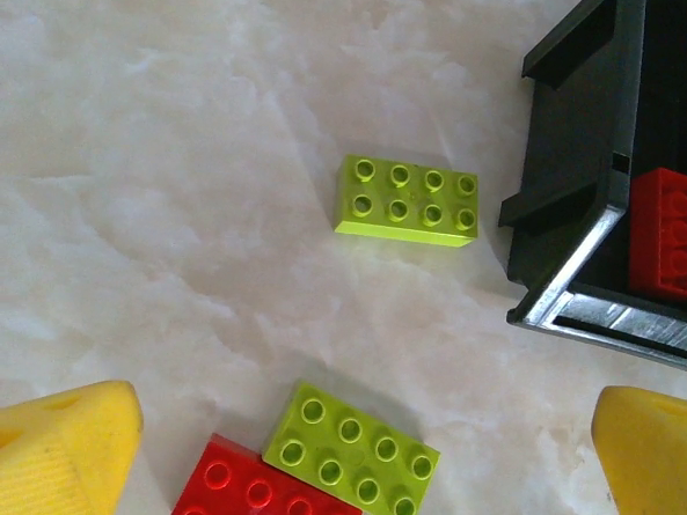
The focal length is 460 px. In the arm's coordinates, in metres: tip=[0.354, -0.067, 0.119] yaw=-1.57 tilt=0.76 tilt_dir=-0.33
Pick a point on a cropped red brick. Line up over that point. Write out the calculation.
Cropped red brick: at (249, 491)
Spot straight below the gripper: (300, 385)
Gap right in the image: about -0.017 m
Gap up in the image: about -0.036 m
Image right, in the arm's axes = (cos(yaw), sin(yaw)) = (cos(-1.57), sin(-1.57)) = (0.001, -1.000)
Image up, in the arm's axes = (-sin(yaw), cos(yaw)) = (1.000, 0.001)
Move = gap right * image right + gap up * image up = -0.017 * (0.001, -1.000) + (-0.036) * (1.000, 0.001) = (-0.036, 0.017) m
Target = tip + move = (0.354, -0.067) + (-0.036, 0.017) = (0.318, -0.050) m
Length of the move = sqrt((-0.036)^2 + 0.017^2) = 0.040 m
Already lined up (within 0.02 m)? 0.040 >= 0.02, so no
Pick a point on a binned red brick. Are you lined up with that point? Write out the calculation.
Binned red brick: at (671, 234)
Spot straight below the gripper: (300, 385)
Gap right in the image: about 0.183 m
Gap up in the image: about 0.071 m
Image right, in the arm's axes = (cos(yaw), sin(yaw)) = (cos(-1.57), sin(-1.57)) = (0.001, -1.000)
Image up, in the arm's axes = (-sin(yaw), cos(yaw)) = (1.000, 0.001)
Move = gap right * image right + gap up * image up = 0.183 * (0.001, -1.000) + 0.071 * (1.000, 0.001) = (0.071, -0.183) m
Target = tip + move = (0.354, -0.067) + (0.071, -0.183) = (0.425, -0.250) m
Length of the move = sqrt(0.071^2 + (-0.183)^2) = 0.196 m
Lined up (within 0.02 m)? 0.196 >= 0.02, so no
